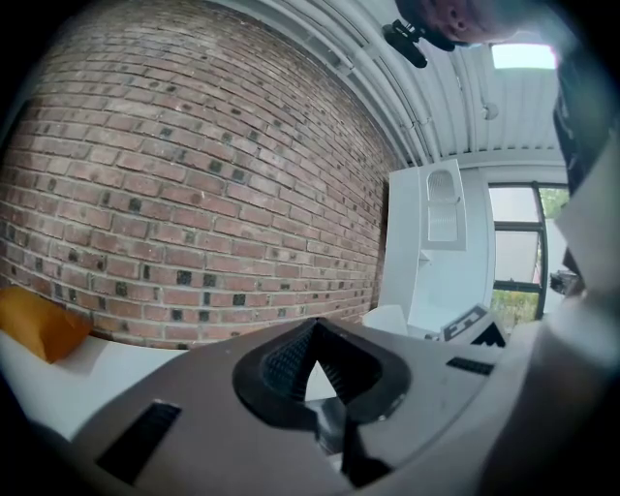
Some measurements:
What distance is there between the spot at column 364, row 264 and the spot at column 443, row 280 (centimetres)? 122
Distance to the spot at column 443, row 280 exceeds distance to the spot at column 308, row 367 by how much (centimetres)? 123
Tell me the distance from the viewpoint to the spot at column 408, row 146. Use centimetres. 131
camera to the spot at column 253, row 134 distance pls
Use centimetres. 44
